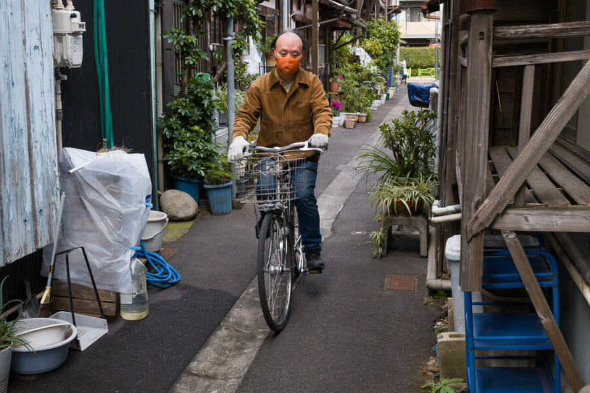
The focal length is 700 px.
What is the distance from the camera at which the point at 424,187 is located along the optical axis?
7.02 m

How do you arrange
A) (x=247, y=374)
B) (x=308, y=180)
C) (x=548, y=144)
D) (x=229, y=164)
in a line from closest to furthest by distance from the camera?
(x=548, y=144) → (x=247, y=374) → (x=308, y=180) → (x=229, y=164)

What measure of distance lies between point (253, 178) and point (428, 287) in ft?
6.44

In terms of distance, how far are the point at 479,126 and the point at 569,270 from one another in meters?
0.97

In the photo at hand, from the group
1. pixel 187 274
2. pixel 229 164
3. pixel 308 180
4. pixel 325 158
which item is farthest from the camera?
pixel 325 158

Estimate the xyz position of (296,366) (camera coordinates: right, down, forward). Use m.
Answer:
(0.01, 1.14, 4.66)

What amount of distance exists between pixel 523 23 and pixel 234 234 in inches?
150

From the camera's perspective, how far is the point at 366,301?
590cm

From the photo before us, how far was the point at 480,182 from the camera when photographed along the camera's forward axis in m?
3.35

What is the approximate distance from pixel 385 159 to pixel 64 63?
368 centimetres

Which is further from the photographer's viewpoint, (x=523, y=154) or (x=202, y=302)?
(x=202, y=302)

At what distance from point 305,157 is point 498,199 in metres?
2.31

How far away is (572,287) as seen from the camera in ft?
13.0

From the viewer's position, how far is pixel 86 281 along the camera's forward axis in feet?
17.4

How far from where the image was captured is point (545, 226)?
10.7 feet

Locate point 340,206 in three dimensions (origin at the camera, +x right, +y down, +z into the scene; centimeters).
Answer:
(62, 13, 958)

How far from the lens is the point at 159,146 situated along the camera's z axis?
28.4 feet

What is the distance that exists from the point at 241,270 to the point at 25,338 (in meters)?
2.50

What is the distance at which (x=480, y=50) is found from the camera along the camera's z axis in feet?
10.5

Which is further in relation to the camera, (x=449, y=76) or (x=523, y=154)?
(x=449, y=76)

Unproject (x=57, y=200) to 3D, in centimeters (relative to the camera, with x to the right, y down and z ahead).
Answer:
(-171, 3, 497)

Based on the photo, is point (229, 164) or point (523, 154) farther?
point (229, 164)

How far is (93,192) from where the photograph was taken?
5189mm
